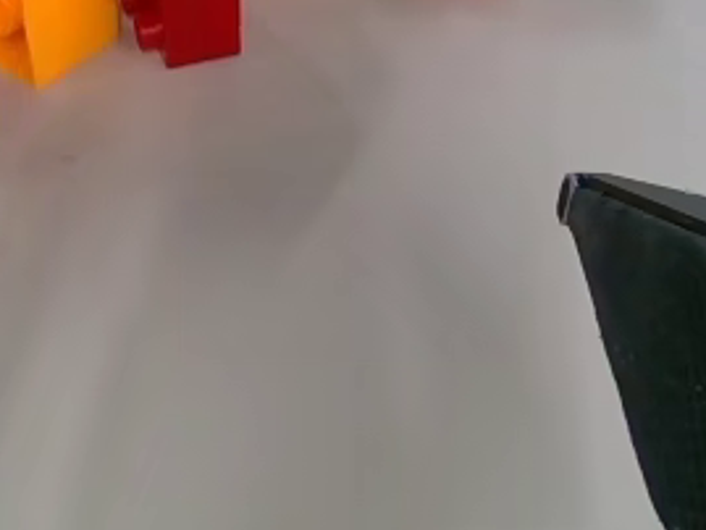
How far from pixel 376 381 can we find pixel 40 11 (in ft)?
0.357

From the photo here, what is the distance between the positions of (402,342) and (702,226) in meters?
0.100

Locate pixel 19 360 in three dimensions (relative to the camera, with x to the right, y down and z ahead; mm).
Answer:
(-58, 17, 177)

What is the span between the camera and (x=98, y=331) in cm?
18.2

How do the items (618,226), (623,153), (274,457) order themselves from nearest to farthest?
(618,226)
(274,457)
(623,153)

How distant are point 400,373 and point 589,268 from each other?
7.7 centimetres

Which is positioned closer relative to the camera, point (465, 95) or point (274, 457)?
point (274, 457)

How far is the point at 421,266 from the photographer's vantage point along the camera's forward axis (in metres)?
0.197

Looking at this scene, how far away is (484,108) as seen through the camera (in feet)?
0.760

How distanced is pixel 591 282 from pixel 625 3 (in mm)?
173

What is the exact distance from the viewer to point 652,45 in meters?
0.249

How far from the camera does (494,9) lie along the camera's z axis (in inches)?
10.18

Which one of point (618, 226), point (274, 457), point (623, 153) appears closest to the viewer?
point (618, 226)

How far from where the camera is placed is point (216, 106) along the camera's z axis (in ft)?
0.747

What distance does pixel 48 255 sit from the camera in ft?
0.639

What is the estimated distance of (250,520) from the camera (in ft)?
0.522

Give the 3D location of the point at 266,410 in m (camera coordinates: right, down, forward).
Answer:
(-0.015, 0.024, 0.173)

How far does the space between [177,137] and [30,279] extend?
1.90 inches

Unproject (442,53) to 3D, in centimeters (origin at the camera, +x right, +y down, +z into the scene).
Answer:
(2.0, -4.9, 24.5)

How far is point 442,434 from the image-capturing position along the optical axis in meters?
0.171

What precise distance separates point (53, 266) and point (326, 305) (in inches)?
2.05

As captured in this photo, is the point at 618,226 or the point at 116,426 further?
the point at 116,426
